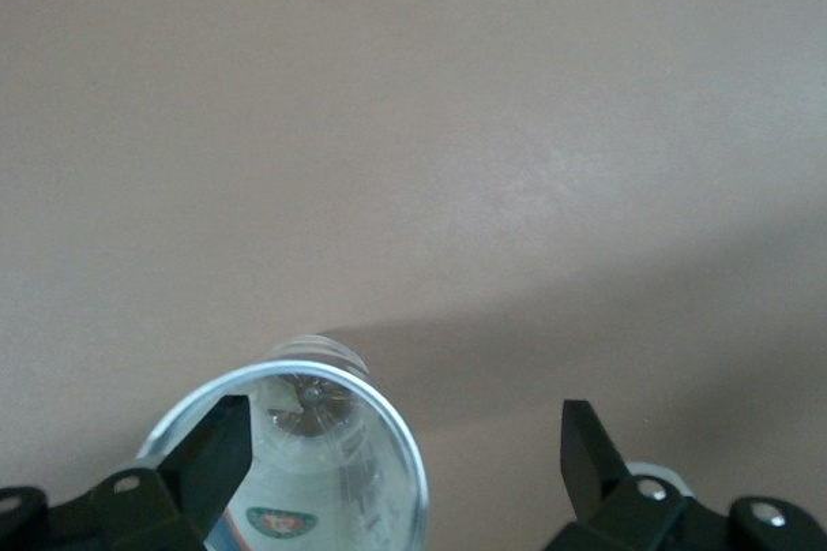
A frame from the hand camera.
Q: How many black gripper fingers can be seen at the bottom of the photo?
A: There are two black gripper fingers.
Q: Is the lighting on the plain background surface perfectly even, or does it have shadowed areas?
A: It has shadowed areas
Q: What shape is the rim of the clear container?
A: Round
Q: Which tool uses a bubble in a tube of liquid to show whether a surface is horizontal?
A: A spirit level
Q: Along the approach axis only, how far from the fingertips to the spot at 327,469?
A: 6.5cm.
